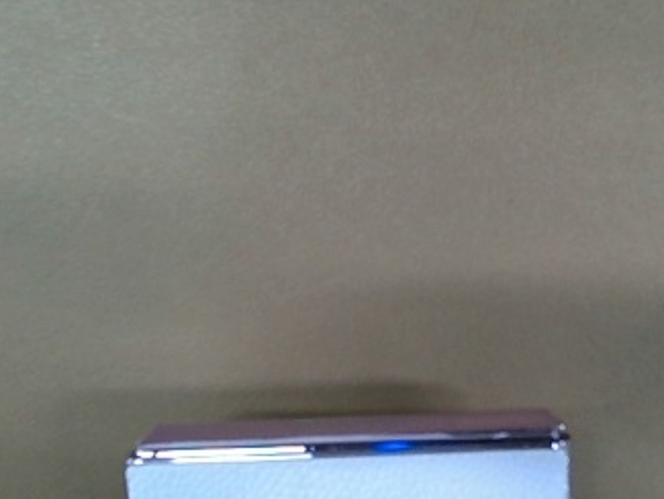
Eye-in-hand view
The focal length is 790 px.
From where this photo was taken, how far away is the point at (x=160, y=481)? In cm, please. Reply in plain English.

From where the picture was taken, the point at (x=160, y=481) is about 13.3 cm away.

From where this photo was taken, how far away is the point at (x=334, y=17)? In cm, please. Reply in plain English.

From where the picture was taken, the point at (x=334, y=17) is about 16.5 cm away.

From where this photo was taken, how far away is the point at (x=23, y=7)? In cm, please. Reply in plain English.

From where the picture was taken, the point at (x=23, y=7) is about 17.1 cm away.

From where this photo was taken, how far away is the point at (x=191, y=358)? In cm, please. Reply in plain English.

From where the picture was taken, the point at (x=191, y=358) is about 17.3 cm away.

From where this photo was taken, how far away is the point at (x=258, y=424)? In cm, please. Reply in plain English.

From where the picture was taken, the point at (x=258, y=424) is about 14.4 cm away.

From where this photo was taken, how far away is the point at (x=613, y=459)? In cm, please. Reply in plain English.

From where the picture was taken, the point at (x=613, y=459) is about 16.6 cm away.

